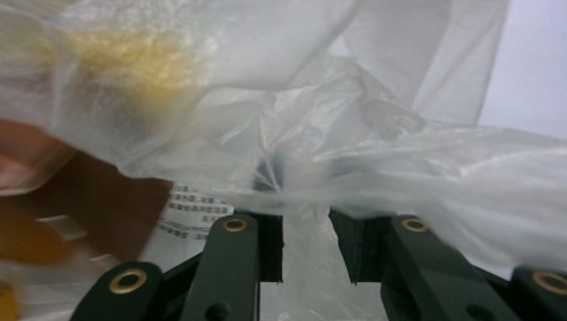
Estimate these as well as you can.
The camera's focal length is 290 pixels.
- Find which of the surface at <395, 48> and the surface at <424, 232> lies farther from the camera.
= surface at <395, 48>
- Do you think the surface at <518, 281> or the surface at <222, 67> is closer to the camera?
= surface at <518, 281>
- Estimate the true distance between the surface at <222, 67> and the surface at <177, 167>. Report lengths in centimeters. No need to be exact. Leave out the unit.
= 8
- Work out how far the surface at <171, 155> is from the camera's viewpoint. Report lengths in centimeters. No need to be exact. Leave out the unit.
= 17
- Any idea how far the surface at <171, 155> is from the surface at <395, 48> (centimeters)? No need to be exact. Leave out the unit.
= 18
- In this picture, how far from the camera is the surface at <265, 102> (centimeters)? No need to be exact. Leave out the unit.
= 19
